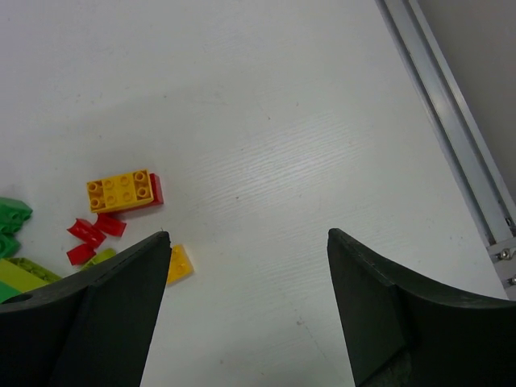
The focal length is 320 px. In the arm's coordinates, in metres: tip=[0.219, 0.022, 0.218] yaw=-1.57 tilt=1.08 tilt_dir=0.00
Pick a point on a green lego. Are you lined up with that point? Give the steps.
Green lego: pixel (26, 264)
Spot straight below the gripper: (259, 252)
Gap right in the picture ≈ -0.245 m
Gap up in the picture ≈ -0.010 m
Picture right, in the arm's axes = (cos(yaw), sin(yaw)) = (cos(-1.57), sin(-1.57)) = (0.001, -1.000)
Picture up, in the arm's axes = (-sin(yaw), cos(yaw)) = (1.000, 0.001)
Move = gap right · picture right + gap up · picture up = -0.245 · (0.001, -1.000) + (-0.010) · (1.000, 0.001) = (-0.010, 0.245) m
New position = tip + move = (0.219, 0.022) + (-0.010, 0.245) = (0.209, 0.267) m
Length of the move = √((-0.010)² + 0.245²) = 0.245 m
Lined up (within 0.02 m)? 0.245 ≥ 0.02, so no
